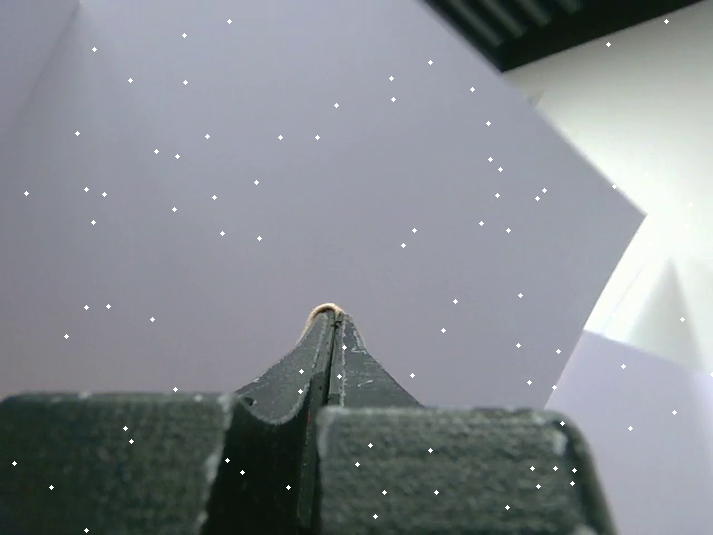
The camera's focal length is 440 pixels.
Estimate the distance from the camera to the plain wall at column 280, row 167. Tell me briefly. Depth: 72 cm.
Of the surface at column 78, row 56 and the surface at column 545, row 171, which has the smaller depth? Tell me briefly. That would be the surface at column 78, row 56.
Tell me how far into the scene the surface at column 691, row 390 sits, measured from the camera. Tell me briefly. Approximately 86 cm.
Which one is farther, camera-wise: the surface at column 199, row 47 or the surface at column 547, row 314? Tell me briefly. The surface at column 547, row 314.
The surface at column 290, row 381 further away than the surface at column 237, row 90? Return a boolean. false
